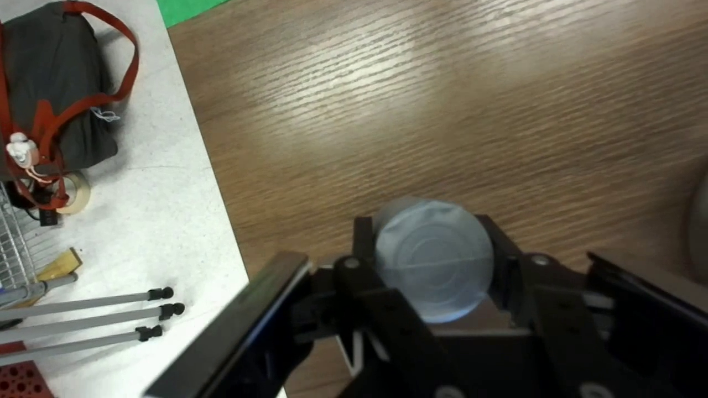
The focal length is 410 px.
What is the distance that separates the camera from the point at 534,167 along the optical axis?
0.212 metres

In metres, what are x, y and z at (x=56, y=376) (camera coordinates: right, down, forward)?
(-0.852, 0.502, 1.157)

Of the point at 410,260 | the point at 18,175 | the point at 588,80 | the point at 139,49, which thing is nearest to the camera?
the point at 410,260

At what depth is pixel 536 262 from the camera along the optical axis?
128mm

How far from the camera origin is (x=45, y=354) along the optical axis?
88.9cm

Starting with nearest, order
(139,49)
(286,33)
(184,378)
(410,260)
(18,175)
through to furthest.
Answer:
(184,378)
(410,260)
(286,33)
(18,175)
(139,49)

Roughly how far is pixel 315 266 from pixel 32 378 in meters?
1.323

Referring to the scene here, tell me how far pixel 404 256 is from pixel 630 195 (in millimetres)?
137

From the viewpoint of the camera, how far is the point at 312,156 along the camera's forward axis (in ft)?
0.768

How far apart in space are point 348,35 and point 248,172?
0.098 meters

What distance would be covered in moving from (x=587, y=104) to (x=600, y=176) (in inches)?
1.47

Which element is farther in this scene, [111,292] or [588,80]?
[111,292]

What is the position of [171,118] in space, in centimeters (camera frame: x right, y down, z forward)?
(-47.3, -21.0, 104.3)

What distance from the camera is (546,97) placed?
0.684 feet

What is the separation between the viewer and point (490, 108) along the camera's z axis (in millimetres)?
214

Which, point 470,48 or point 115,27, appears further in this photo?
point 115,27

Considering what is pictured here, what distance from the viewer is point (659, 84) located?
0.653 feet

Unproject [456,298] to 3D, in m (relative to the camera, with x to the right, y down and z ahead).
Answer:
(0.035, 0.035, 0.143)

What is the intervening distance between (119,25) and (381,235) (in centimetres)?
113.4

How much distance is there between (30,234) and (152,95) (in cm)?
54.1

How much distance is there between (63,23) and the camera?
36.92 inches

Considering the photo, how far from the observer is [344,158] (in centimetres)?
23.0

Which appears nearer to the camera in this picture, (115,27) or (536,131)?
(536,131)
